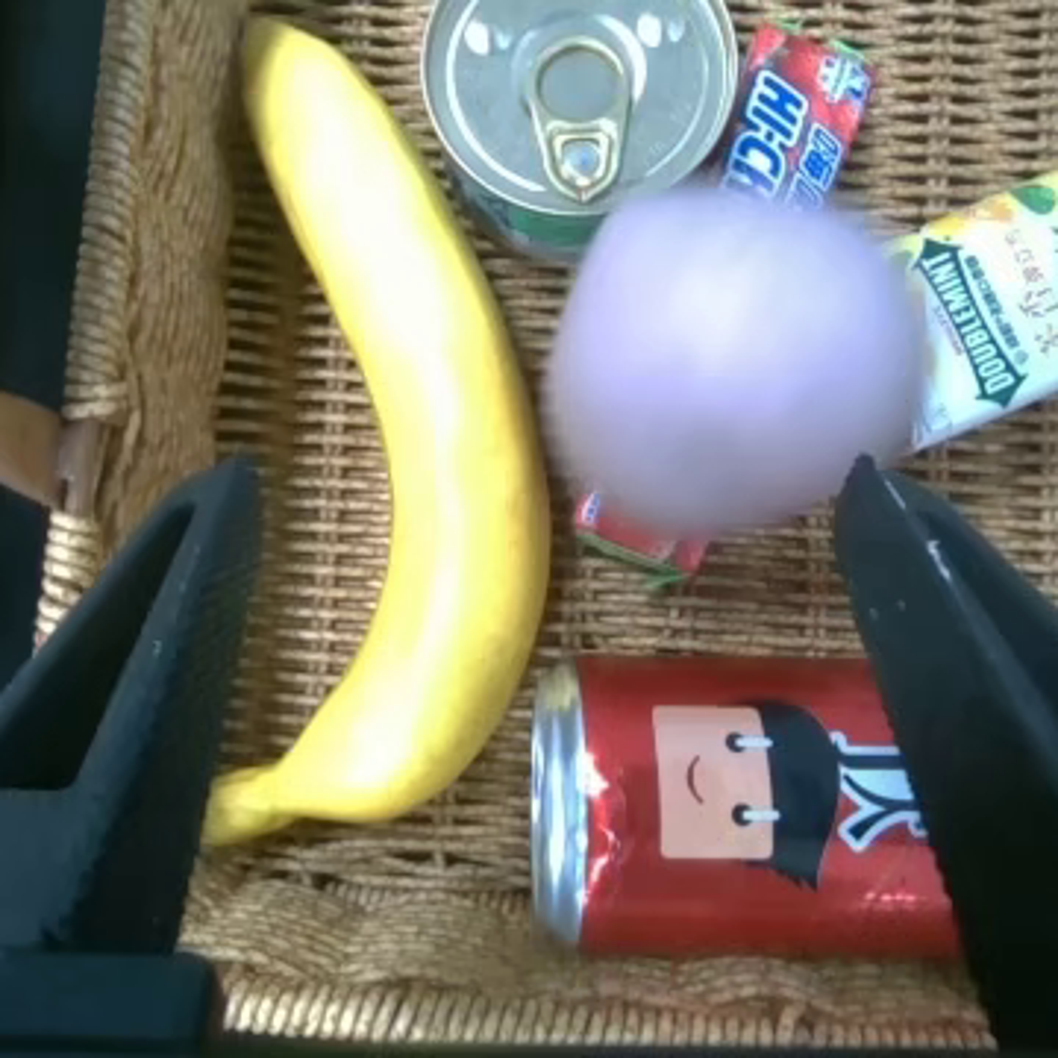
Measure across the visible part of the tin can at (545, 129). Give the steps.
True size ~ 5.3 cm
Endpoints: (439, 129), (721, 129)
Apparent size = 721 - 439 = 282 px
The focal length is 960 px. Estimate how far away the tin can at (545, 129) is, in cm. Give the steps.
Distance from the camera = focal length * true size / apparent size = 960 * 5.3 / 282 = 18.0 cm
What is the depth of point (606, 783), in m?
0.168
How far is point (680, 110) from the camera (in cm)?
17.7
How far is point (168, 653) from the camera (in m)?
0.094
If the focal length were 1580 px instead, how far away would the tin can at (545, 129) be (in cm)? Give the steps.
Distance from the camera = focal length * true size / apparent size = 1580 * 5.3 / 282 = 29.7 cm
